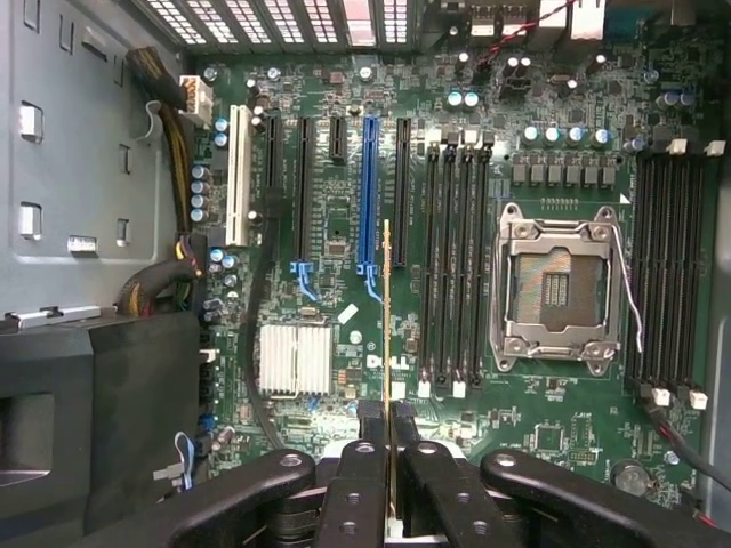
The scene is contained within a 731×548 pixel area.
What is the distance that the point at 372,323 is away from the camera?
284 mm

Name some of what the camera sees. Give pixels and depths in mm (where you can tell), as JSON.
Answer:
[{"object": "silver cpu socket", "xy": [556, 285], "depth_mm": 271}, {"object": "long thin green ram stick", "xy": [388, 331]}, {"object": "green motherboard", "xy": [343, 218], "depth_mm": 284}]

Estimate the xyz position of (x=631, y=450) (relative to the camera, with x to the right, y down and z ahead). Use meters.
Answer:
(0.164, 0.105, 0.273)

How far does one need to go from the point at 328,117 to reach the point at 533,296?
0.554 feet

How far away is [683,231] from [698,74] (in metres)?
0.093

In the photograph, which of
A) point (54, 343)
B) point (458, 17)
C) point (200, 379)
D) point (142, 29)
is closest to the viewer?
point (54, 343)

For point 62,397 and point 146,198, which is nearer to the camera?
point 62,397

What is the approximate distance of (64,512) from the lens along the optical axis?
17.2 centimetres

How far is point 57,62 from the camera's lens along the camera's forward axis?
7.29 inches

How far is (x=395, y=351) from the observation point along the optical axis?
0.283 metres

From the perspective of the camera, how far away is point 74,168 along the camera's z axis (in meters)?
0.197

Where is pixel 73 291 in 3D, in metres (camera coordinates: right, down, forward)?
(-0.130, 0.005, 0.199)

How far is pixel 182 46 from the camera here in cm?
27.8

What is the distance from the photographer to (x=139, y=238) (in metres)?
0.250

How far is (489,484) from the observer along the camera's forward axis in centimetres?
9.9

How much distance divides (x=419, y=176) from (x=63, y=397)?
21.4 cm

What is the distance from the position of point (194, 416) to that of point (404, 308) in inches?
5.55

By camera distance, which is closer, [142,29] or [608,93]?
[142,29]
